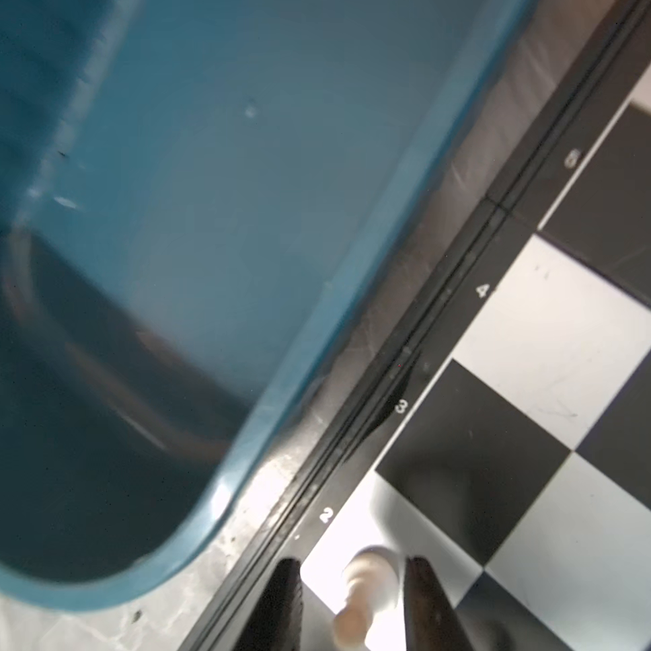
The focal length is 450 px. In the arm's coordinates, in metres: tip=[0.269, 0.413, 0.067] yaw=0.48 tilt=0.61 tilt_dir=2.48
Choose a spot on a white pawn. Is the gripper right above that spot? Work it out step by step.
White pawn: pixel (372, 583)
Spot straight below the gripper: (375, 533)
Error right in the picture ≈ 0.001 m
Error up in the picture ≈ -0.009 m
Picture right, in the arm's axes = (cos(yaw), sin(yaw)) = (cos(0.48), sin(0.48)) = (0.887, 0.462)
Picture up, in the arm's axes = (-sin(yaw), cos(yaw)) = (-0.462, 0.887)
Move = error right * picture right + error up * picture up = 0.001 * (0.887, 0.462) + (-0.009) * (-0.462, 0.887) = (0.005, -0.008) m
Target = tip + move = (0.269, 0.413) + (0.005, -0.008) = (0.274, 0.405) m
Distance to move = sqrt(0.005^2 + (-0.008)^2) = 0.009 m
Lined up (within 0.02 m)? 0.009 < 0.02, so yes
